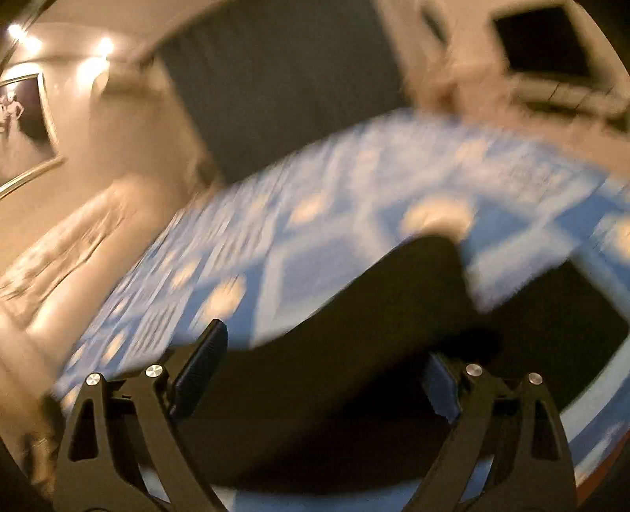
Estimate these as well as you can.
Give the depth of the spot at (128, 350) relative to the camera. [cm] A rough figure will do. 43 centimeters
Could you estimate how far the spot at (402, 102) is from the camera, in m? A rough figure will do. 2.47 meters
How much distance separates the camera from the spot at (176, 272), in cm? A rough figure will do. 71 centimeters
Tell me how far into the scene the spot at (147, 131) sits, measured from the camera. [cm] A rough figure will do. 206 centimeters
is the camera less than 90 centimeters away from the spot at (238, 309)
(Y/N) Y
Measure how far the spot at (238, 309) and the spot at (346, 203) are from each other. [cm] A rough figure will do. 34 centimeters
